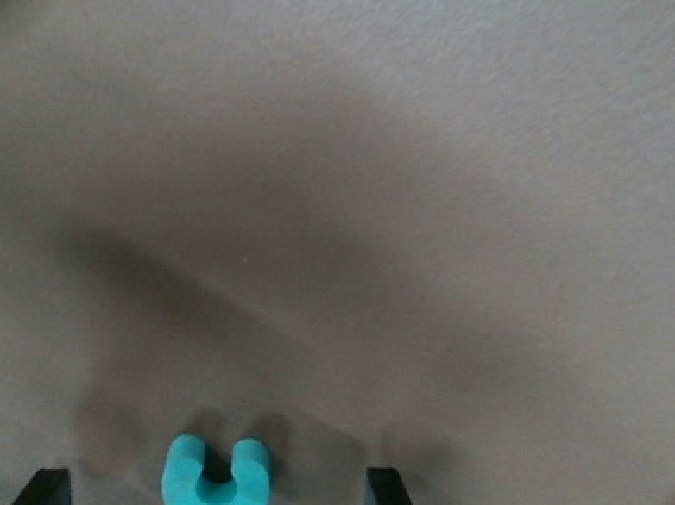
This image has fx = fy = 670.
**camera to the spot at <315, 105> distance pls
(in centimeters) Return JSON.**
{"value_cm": 13.1}

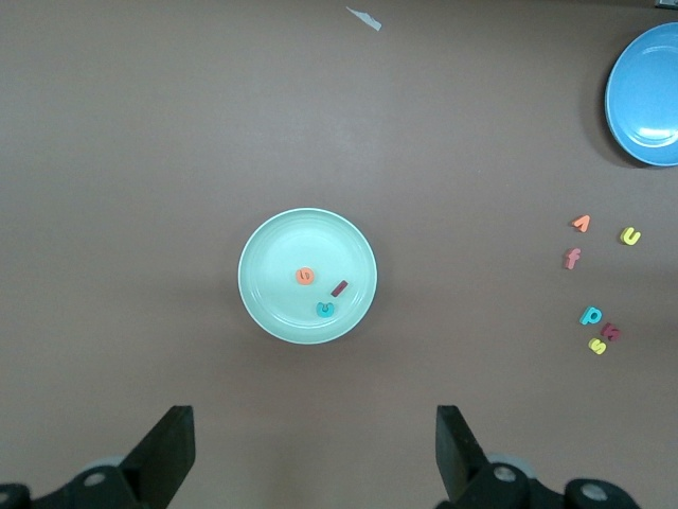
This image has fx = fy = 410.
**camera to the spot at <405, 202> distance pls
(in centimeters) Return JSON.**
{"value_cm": 60.8}

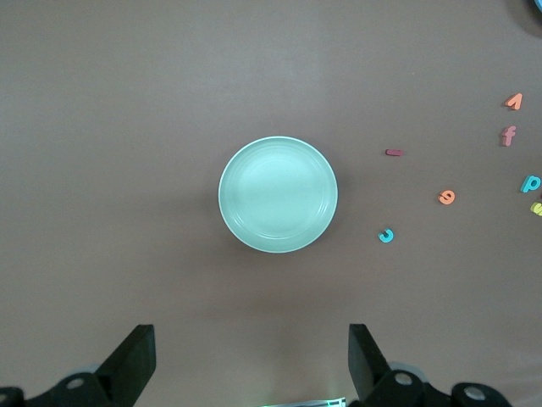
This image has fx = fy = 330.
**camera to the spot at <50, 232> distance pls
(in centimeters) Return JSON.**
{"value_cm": 57.0}

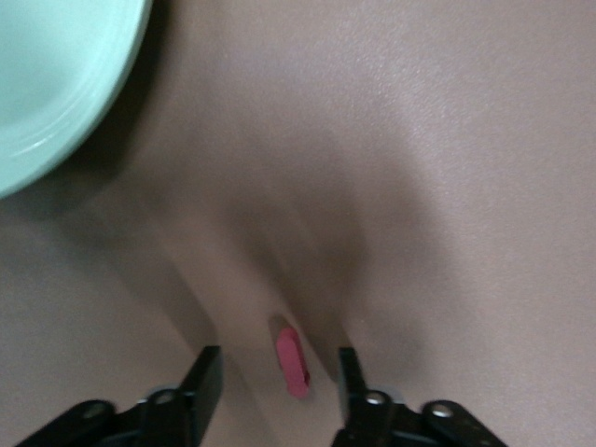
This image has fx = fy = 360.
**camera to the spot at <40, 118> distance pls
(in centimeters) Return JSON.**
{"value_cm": 13.7}

